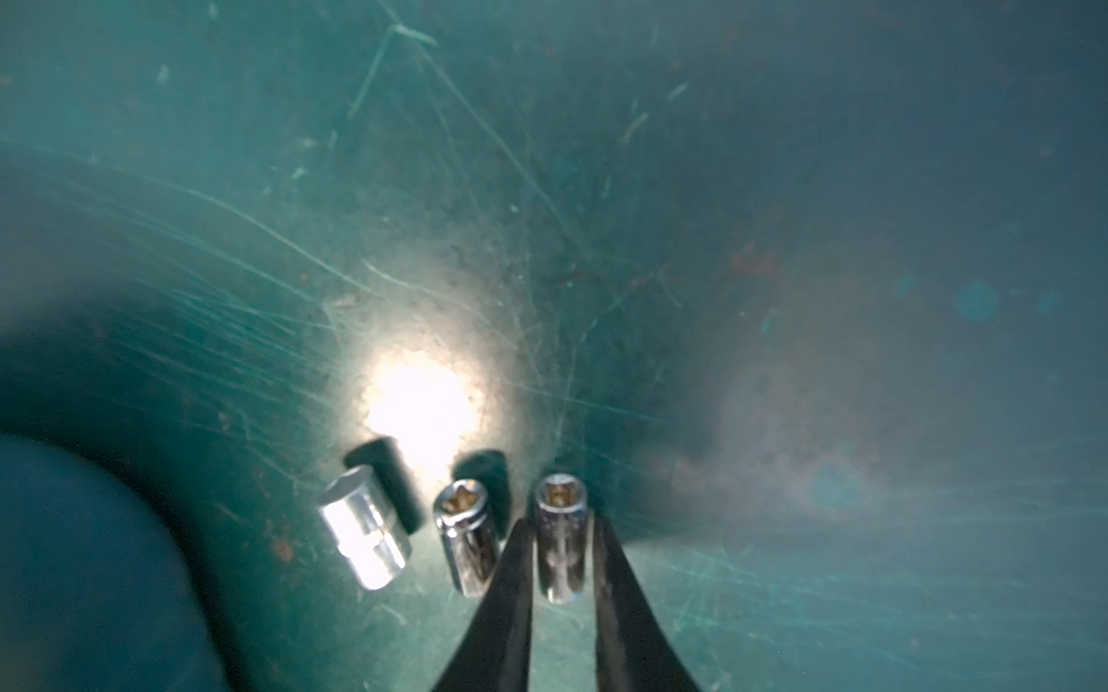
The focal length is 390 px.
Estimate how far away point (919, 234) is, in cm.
7.3
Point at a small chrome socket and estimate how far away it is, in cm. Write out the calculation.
Position in the image: (463, 520)
Edge pixels: (442, 544), (495, 532)
Apparent size = sqrt((495 - 442)^2 + (544 - 532)^2) = 54 px
Real size: about 1.1 cm
Distance from the camera = focal length * real size / apparent size = 390 * 1.1 / 54 = 7.9 cm
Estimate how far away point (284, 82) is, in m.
0.070
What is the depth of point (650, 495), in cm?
9.2
